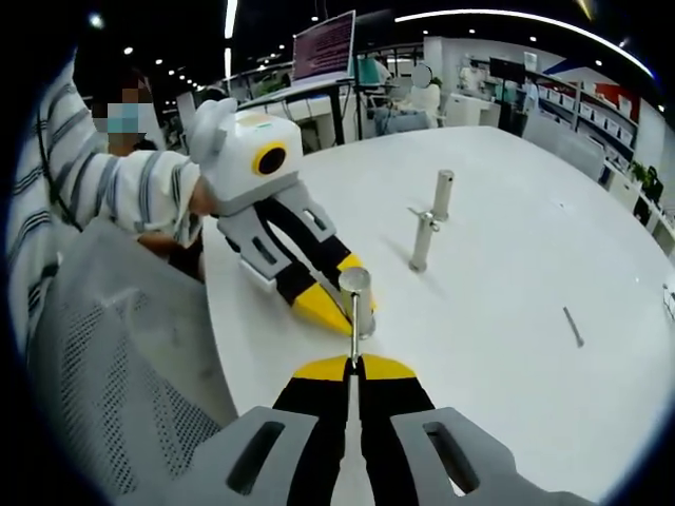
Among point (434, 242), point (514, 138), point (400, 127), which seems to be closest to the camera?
point (434, 242)

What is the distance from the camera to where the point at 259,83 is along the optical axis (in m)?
3.455

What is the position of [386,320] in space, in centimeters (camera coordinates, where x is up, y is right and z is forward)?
(-5.3, 3.2, 18.2)

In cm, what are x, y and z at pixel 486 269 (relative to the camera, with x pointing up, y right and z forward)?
(-1.2, 14.9, 20.9)

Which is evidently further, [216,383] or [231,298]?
[231,298]

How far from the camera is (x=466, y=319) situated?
0.565 ft

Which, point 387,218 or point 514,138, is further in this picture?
point 514,138

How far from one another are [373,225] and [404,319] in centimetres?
13.3

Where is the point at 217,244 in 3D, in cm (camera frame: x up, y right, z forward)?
(2.0, -18.6, 27.9)

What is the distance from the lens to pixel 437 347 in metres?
0.159

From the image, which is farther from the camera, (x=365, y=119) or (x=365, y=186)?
(x=365, y=119)

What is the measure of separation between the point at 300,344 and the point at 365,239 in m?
0.139

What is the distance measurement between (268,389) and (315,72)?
821 millimetres

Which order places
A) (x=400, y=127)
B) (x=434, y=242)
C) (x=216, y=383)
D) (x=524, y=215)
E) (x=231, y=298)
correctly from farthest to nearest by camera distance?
1. (x=400, y=127)
2. (x=524, y=215)
3. (x=434, y=242)
4. (x=231, y=298)
5. (x=216, y=383)

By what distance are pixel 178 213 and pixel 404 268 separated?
0.238 m

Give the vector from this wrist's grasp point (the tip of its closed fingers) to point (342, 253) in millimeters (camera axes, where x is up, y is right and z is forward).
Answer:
(65, -9, 52)

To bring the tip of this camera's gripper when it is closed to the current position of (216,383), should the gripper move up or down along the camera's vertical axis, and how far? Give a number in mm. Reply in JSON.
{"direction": "down", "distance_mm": 50}

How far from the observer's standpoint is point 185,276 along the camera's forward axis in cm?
21.2

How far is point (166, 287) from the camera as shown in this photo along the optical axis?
0.172 metres

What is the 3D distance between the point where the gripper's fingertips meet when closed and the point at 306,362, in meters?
0.055

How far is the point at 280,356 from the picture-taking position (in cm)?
16.5

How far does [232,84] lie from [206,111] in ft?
16.948

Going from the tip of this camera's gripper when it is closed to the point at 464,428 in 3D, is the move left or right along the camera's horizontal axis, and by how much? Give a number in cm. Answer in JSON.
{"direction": "right", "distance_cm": 2.9}

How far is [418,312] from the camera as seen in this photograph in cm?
18.4

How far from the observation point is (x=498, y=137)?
63.0 centimetres

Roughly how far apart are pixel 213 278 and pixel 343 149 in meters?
0.421

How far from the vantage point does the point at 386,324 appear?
0.180 m
